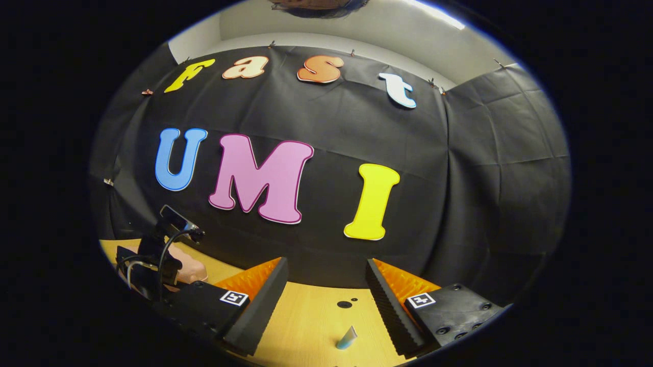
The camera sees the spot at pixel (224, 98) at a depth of 48.9 cm.
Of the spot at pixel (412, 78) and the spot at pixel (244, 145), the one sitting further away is the spot at pixel (412, 78).
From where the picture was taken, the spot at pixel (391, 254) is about 57.0 cm away.
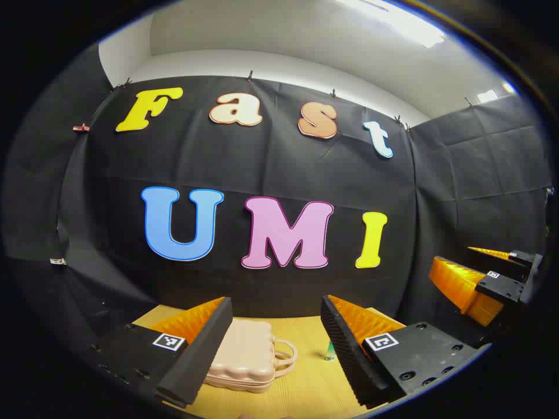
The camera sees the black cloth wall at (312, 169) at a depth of 75.4 cm.
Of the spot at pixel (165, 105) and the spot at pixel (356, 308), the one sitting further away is the spot at pixel (165, 105).
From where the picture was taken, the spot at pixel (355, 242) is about 74.0 cm away.
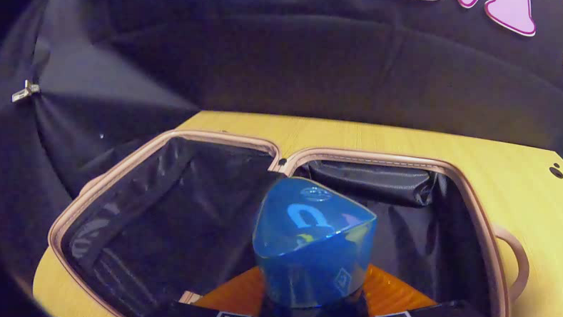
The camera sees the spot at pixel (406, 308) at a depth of 6.5 cm.
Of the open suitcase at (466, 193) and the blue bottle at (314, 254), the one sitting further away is the open suitcase.
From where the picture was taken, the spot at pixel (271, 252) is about 7.6 cm away.
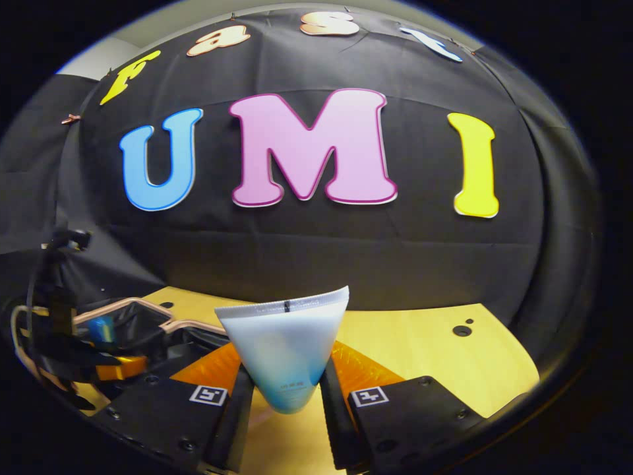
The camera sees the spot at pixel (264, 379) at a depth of 8.1 cm.
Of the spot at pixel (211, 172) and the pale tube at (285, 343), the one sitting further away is the spot at pixel (211, 172).
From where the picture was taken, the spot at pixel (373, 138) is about 39.5 cm away.
